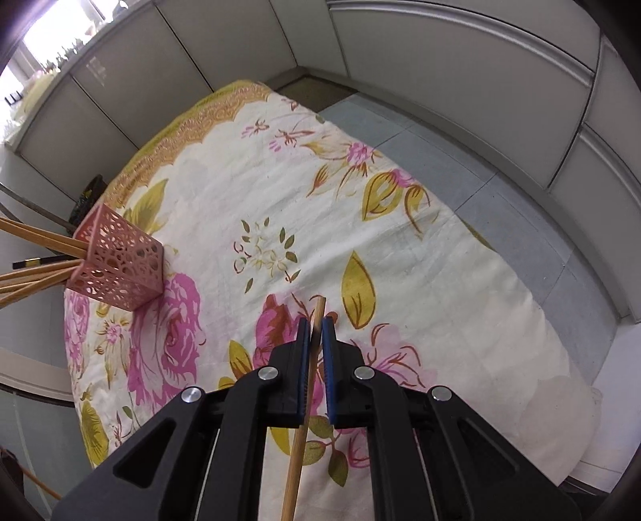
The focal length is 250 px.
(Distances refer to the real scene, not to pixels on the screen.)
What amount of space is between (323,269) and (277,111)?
0.257 meters

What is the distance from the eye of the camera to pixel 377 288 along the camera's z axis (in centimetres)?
16.5

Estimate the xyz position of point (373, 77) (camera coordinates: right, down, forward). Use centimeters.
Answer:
(18.6, -60.2, 61.0)

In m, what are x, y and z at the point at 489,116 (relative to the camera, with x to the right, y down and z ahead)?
(0.389, -0.333, 0.374)

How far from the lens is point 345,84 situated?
798mm

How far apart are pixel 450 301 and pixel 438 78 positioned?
58.8 centimetres

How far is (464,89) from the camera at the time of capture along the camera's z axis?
0.379 m

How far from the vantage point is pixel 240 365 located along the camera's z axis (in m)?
0.173

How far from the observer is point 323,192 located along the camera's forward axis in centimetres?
21.3

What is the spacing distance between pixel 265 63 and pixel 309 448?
1.250 metres

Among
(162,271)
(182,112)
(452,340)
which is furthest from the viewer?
(182,112)

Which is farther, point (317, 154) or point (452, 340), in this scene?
point (317, 154)

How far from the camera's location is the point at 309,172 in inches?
8.99

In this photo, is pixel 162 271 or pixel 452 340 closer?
pixel 452 340

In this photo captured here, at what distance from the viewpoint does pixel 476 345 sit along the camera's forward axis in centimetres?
12.8

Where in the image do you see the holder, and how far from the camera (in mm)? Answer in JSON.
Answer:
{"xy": [120, 267], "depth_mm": 179}

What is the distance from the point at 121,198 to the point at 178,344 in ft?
1.151

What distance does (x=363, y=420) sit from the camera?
0.063m
